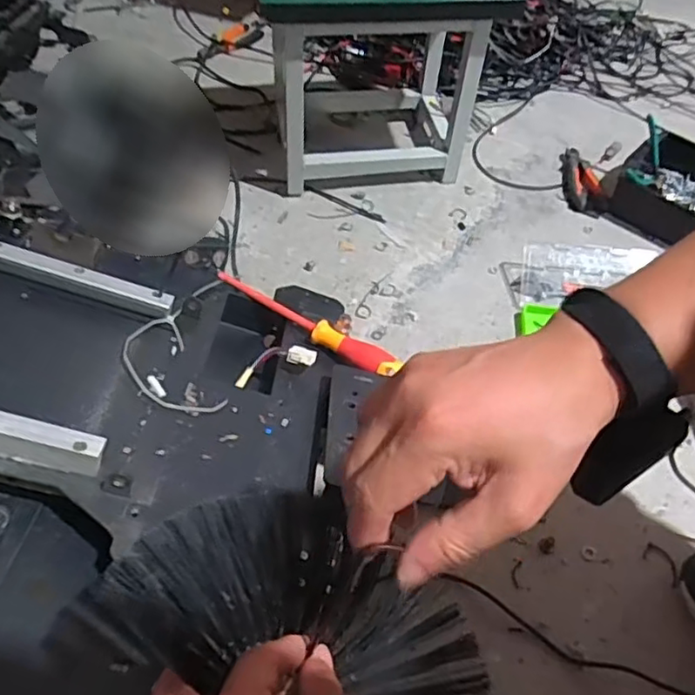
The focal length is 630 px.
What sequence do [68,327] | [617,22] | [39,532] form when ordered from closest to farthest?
[39,532] < [68,327] < [617,22]

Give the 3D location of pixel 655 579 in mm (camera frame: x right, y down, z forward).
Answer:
(327, 246, 653)

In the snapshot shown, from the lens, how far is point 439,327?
33.72 inches

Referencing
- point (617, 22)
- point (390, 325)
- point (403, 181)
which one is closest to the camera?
point (390, 325)

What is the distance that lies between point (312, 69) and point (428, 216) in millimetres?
453

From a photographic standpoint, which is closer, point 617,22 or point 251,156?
point 251,156

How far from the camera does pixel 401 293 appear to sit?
0.888m

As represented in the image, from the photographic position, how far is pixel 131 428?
52.7 cm

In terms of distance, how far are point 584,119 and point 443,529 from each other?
109.8cm

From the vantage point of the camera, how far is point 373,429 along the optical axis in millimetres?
301

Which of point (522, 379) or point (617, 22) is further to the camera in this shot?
point (617, 22)

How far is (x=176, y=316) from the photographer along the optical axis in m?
0.637

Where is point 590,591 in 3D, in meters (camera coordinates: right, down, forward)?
(0.255, 0.255, 0.644)

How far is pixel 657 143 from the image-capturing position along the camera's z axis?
1009 mm

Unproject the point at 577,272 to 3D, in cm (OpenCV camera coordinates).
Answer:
(33.2, -10.8, 88.6)

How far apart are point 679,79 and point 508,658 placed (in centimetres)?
121.2

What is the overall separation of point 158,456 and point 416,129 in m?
0.823

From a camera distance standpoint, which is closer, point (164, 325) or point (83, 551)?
point (83, 551)

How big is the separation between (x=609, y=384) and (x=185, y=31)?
130.0 centimetres

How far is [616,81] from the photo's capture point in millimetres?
1245

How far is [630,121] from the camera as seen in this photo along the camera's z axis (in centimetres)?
115.5

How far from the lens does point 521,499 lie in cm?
27.6

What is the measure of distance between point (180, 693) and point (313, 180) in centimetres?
81.9
